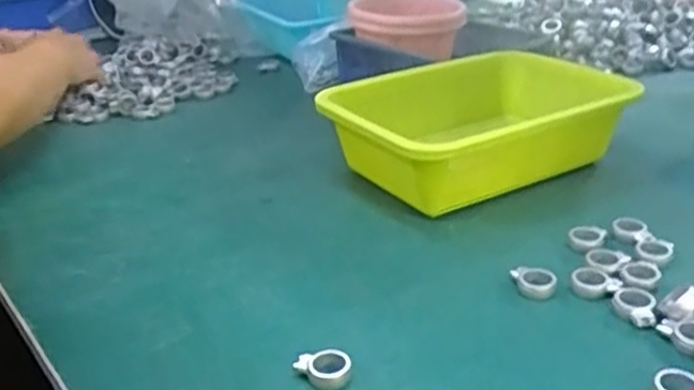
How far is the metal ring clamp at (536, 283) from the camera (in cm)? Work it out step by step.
Edge pixels: (510, 275), (557, 279)
Real span ≈ 3.3 cm
Span in the image = √((557 − 510)² + (279 − 275)²) = 47 px
Focal length ≈ 700 px
Depth = focal length × real span / span in the image = 700 × 3.3 / 47 = 49.1 cm
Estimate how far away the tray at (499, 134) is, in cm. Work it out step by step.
Edge pixels: (343, 157), (645, 91)
Real span ≈ 29.3 cm
Span in the image = √((645 − 343)² + (157 − 91)²) = 309 px
Depth = focal length × real span / span in the image = 700 × 29.3 / 309 = 66.4 cm
